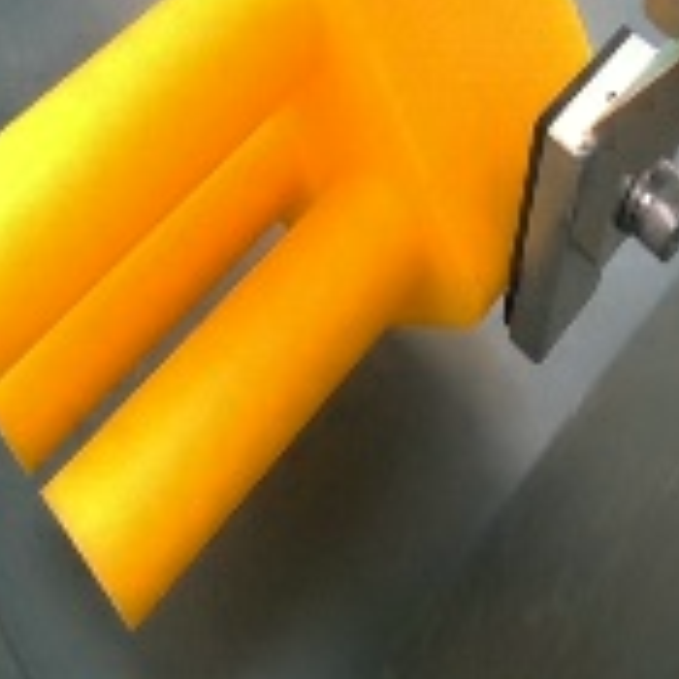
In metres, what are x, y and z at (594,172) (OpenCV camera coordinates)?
(0.037, -0.018, 0.107)

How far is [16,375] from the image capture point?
11.7 centimetres

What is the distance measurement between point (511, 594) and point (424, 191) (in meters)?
0.054

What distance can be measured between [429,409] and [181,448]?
69mm

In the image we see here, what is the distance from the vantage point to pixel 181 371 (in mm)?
120

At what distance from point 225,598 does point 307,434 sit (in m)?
0.031

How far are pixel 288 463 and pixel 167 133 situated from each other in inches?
2.67

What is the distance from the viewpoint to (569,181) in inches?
4.25

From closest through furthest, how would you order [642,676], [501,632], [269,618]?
1. [642,676]
2. [501,632]
3. [269,618]

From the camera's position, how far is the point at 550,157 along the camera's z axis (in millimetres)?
109

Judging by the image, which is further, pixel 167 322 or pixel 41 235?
pixel 167 322

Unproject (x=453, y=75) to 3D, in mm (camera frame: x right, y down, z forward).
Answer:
(19, -33, 125)

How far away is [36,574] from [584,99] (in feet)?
0.400

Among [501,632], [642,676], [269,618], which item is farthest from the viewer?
[269,618]

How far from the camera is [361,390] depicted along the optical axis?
0.558ft

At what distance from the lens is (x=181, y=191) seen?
0.117m

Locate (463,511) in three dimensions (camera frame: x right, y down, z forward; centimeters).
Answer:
(2.6, 2.7, 15.9)

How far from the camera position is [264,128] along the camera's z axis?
5.27 inches

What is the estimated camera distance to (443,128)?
0.124 m

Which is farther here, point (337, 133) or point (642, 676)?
point (337, 133)

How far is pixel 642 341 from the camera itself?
16.3 cm

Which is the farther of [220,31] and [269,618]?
[269,618]

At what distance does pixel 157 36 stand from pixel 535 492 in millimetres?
93
